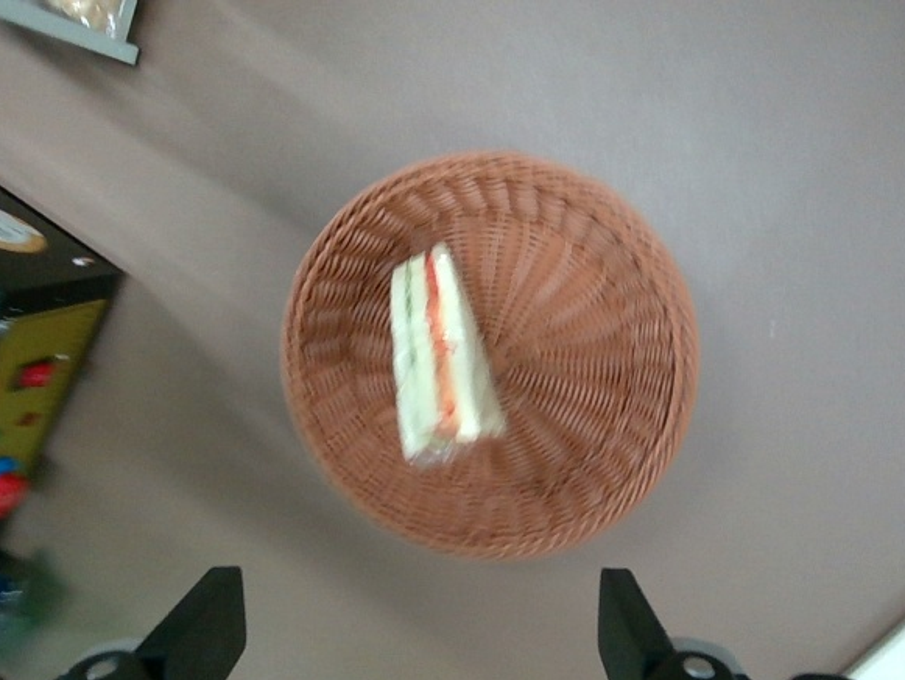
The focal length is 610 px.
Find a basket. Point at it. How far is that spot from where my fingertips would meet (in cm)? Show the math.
Where the fingertips would meet: pixel (426, 576), depth ≈ 16.3 cm
Basket: pixel (572, 284), depth ≈ 43.9 cm
Ahead = object depth − fingertip depth = 43.9 − 16.3 = 27.6 cm
Right of the fingertips ≈ 8.5 cm
Down from the fingertips ≈ -12.3 cm
Straight-line distance = √(ahead² + right² + down²) = √(27.6² + 8.5² + (-12.3)²) = 31.4 cm
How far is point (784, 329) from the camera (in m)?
0.44
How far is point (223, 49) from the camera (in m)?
0.44
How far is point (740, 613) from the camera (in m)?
0.51
